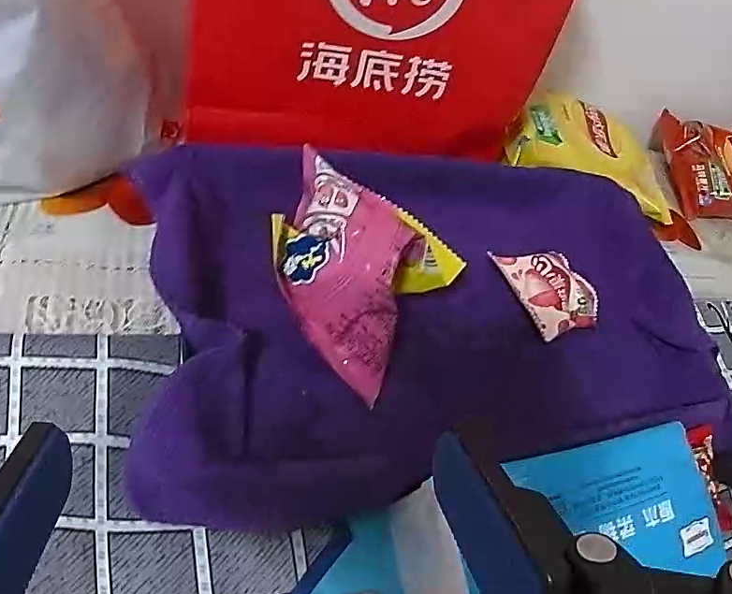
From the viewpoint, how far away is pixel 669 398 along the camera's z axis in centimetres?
33.5

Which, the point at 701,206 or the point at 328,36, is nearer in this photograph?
the point at 328,36

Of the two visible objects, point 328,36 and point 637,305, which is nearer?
point 328,36

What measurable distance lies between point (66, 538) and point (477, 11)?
0.348 m

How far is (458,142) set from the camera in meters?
0.383

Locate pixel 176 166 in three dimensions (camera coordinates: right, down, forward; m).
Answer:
(-0.107, -0.075, 0.310)

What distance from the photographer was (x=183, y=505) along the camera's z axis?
21.7 cm

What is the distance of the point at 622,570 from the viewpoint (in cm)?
7.1

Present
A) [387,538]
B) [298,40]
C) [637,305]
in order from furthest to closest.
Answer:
[637,305]
[298,40]
[387,538]

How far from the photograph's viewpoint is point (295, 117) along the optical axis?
34.9 centimetres

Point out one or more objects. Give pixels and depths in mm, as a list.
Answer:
- blue packet (628, 501): 227 mm
- pink packet (347, 276): 259 mm

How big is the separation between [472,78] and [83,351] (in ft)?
0.918

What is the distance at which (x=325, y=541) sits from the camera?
24.1cm

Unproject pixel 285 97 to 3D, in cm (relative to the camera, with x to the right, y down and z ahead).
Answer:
(-4.7, -12.2, 33.7)

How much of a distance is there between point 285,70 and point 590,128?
28.6 cm

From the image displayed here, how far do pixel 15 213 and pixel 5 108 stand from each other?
0.283 ft

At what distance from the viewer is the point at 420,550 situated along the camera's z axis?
223mm

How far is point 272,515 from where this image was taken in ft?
0.737
